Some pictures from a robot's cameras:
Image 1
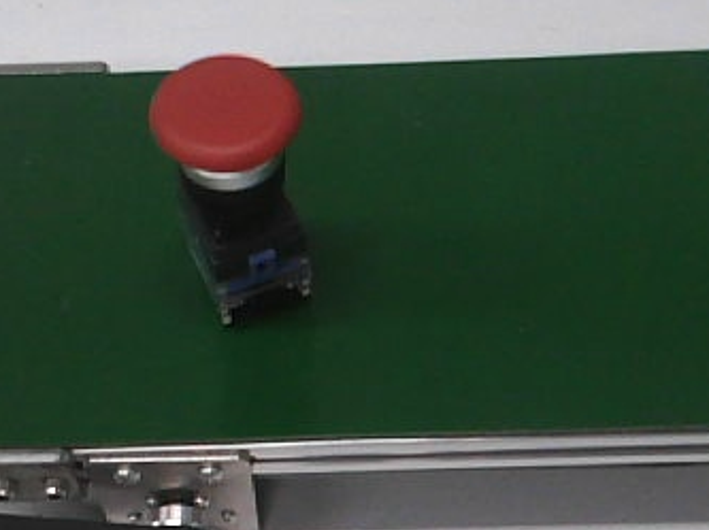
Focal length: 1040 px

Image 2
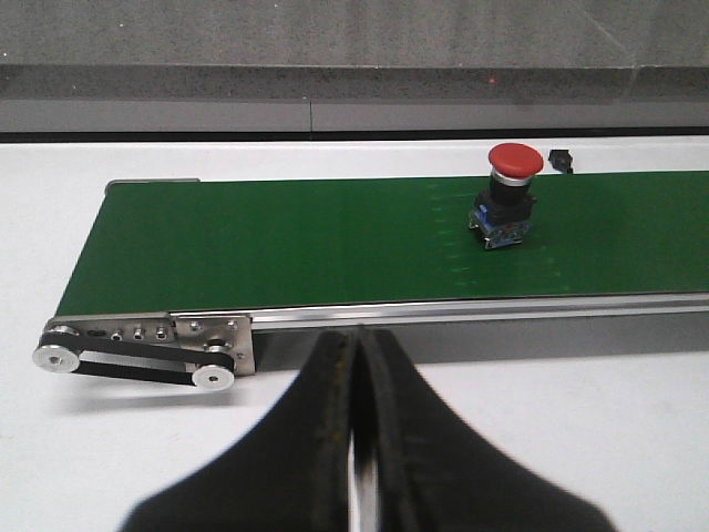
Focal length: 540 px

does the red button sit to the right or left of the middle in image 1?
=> left
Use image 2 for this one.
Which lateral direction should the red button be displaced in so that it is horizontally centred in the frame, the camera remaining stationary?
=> left
